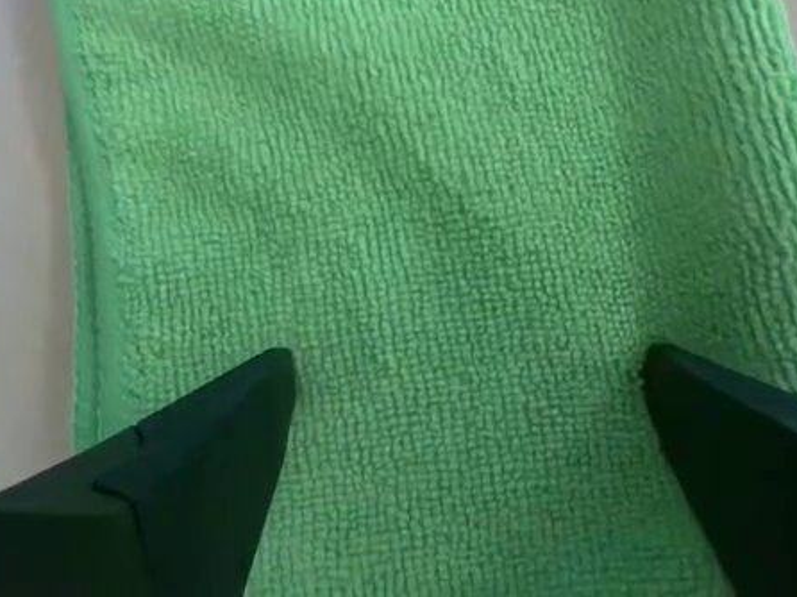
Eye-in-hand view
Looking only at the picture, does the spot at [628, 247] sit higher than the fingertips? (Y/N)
Y.

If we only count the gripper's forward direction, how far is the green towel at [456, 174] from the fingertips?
Something like 0.6 in.

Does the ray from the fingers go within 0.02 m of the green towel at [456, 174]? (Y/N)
N

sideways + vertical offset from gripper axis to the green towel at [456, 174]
The gripper should go 0.2 in to the left and 1.4 in up.

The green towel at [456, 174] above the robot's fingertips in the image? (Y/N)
Y.

